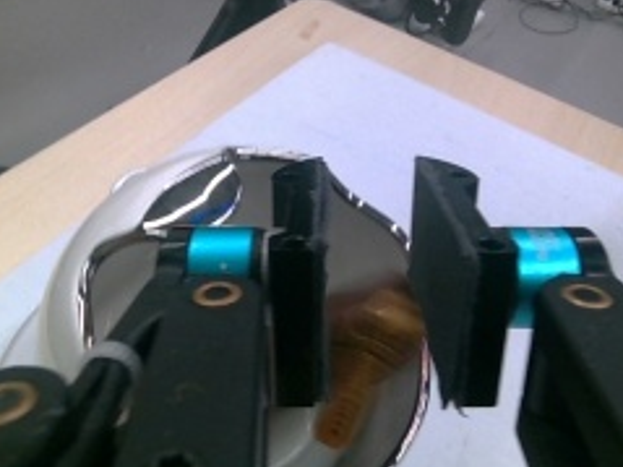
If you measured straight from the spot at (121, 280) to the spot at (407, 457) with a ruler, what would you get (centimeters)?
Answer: Approximately 16 cm
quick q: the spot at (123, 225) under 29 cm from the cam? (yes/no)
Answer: Yes
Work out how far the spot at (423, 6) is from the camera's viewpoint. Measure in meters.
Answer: Approximately 1.79 m
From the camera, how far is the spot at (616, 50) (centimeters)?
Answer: Approximately 213 cm
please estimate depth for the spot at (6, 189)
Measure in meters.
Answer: Approximately 0.34 m
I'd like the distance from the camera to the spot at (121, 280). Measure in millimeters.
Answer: Approximately 170 mm
